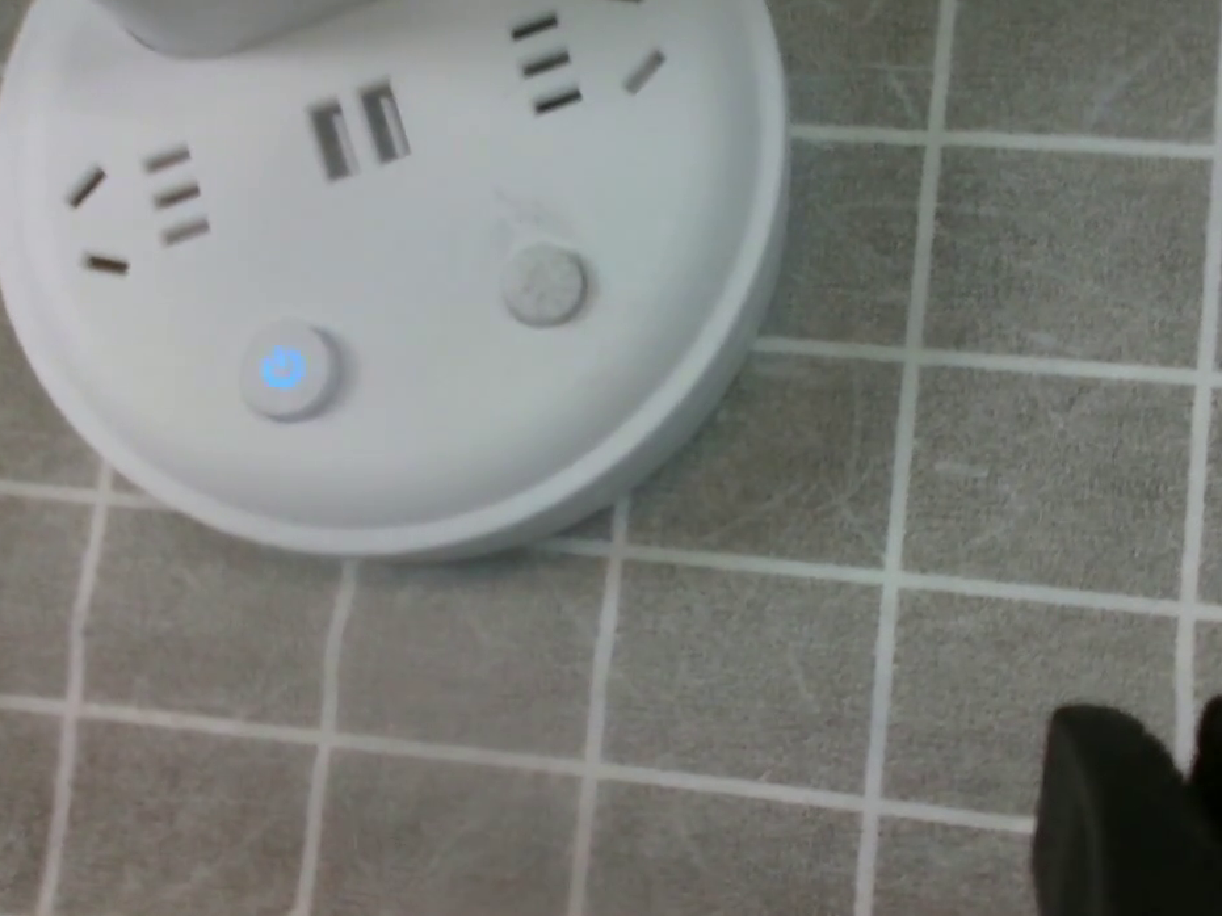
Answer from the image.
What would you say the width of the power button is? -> 16 millimeters
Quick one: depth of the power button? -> 183 millimeters
